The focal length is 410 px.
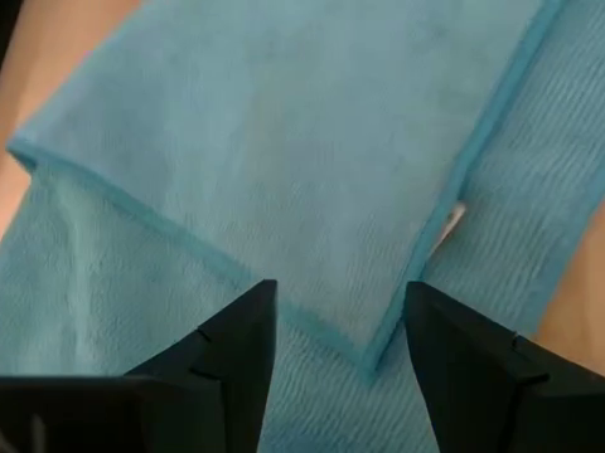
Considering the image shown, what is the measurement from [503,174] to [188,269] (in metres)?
0.108

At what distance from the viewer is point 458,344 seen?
2.91 inches

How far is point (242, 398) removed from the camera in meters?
0.065

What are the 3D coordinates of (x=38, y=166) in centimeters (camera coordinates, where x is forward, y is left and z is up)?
(17.9, 11.5, 2.6)

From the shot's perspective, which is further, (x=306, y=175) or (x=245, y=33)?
(x=245, y=33)

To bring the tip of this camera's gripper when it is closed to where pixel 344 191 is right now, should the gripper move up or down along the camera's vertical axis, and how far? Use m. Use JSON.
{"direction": "up", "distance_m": 0.031}

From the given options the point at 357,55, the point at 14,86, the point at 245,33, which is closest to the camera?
the point at 357,55

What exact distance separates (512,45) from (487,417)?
0.363 feet

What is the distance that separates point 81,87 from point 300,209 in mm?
122

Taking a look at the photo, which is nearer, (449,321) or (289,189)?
(449,321)

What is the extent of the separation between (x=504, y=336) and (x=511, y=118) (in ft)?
0.249

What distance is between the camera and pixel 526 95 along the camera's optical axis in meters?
0.121

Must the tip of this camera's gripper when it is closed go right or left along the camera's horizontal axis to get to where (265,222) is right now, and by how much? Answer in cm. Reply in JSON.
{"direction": "left", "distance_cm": 2.4}

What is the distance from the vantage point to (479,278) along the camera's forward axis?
0.362 feet

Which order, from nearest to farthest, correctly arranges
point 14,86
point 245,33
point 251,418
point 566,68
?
point 251,418 < point 566,68 < point 245,33 < point 14,86

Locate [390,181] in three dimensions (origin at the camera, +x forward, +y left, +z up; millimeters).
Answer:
(126, -27, 14)

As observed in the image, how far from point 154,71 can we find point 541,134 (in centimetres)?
15.2

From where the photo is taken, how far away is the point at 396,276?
0.117m

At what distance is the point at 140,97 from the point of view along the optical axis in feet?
0.574

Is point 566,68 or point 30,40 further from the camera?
point 30,40

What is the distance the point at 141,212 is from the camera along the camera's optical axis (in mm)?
158

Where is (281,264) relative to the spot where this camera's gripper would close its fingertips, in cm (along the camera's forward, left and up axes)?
(2.3, 1.8, 0.8)

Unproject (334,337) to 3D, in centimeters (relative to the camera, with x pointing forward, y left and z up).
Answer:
(12.0, -0.9, -3.3)

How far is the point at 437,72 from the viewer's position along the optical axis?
0.432 feet

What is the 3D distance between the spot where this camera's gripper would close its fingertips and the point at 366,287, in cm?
1.3

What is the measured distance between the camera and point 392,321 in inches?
4.50
